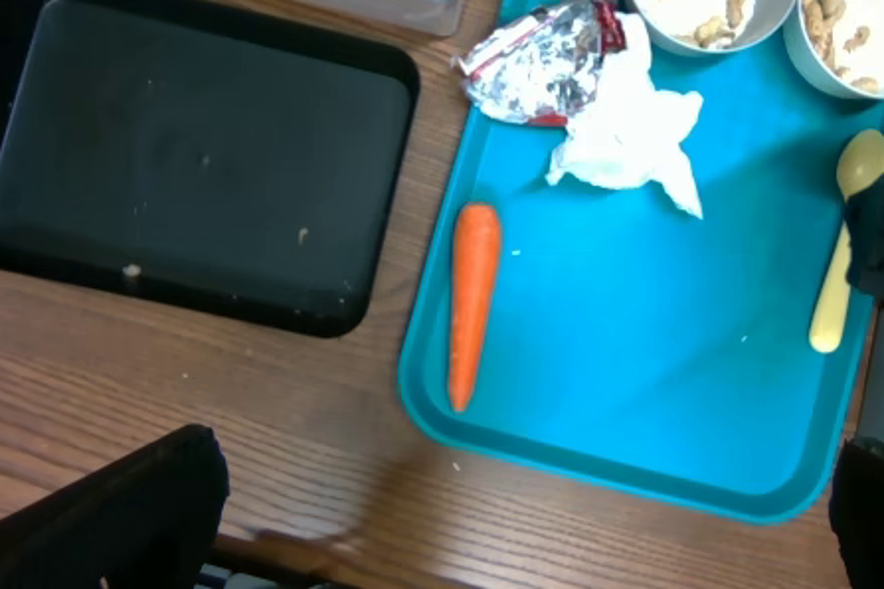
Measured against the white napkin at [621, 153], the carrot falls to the left in the image.
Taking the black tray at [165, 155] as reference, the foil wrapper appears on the right side in the photo.
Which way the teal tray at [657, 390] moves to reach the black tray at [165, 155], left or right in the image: left.
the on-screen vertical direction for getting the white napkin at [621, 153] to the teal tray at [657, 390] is down
